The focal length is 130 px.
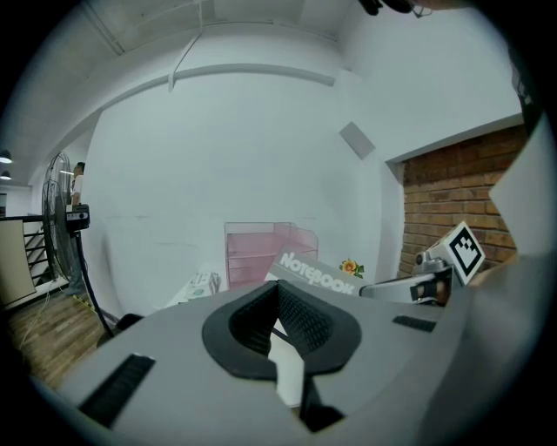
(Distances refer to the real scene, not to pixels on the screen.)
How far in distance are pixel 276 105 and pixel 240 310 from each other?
37.77 inches

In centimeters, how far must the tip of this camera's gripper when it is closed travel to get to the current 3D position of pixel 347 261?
49.8

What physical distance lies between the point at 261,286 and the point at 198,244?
667 mm

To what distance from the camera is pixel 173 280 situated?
60.5cm

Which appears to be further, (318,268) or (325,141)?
(325,141)

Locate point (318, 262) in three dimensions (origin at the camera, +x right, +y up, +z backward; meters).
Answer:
(0.065, -0.066, -0.196)

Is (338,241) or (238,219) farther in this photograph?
(338,241)

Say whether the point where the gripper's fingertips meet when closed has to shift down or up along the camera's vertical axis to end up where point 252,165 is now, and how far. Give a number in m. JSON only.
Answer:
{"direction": "up", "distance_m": 0.347}

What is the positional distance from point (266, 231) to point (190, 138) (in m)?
0.679

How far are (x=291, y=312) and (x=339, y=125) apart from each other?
103.6cm

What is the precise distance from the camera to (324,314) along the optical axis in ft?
0.198

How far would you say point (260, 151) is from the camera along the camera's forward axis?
653 millimetres

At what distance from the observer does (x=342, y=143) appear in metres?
0.724

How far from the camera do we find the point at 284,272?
0.205 m

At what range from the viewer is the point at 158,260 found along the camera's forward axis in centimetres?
58.8

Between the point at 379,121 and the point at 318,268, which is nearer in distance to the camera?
the point at 318,268

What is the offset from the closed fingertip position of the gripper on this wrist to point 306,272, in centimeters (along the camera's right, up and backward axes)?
(3.7, -2.7, -8.6)

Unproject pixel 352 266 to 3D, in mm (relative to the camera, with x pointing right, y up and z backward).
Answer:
(303, -185, -479)

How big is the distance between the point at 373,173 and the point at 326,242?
19.86 inches

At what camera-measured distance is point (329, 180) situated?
718mm

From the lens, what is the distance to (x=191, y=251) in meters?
0.620

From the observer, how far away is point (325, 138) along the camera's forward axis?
70.6 cm

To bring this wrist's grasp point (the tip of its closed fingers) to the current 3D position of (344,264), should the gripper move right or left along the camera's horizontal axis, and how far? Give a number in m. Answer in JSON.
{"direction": "right", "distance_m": 0.270}

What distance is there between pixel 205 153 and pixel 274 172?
0.389 m

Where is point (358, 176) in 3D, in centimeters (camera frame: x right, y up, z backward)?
(51.9, 28.9, -74.8)
